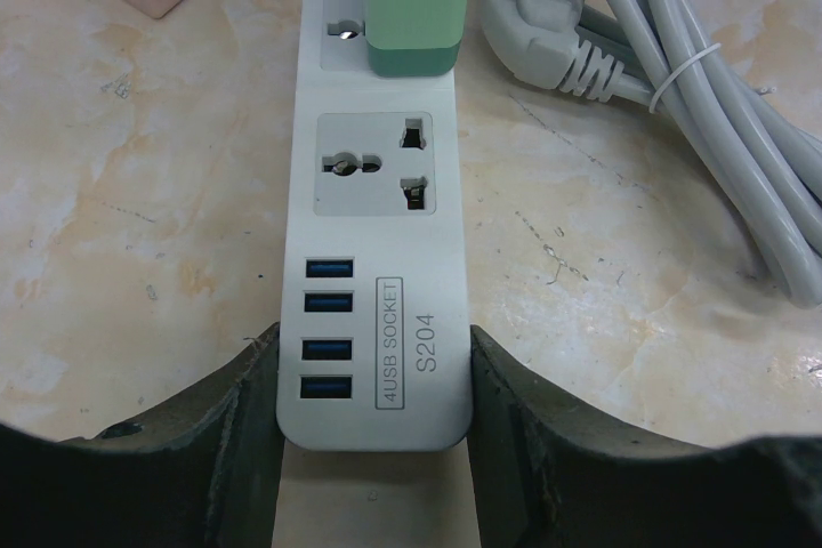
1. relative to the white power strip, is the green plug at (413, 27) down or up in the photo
up
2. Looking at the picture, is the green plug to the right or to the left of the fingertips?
right
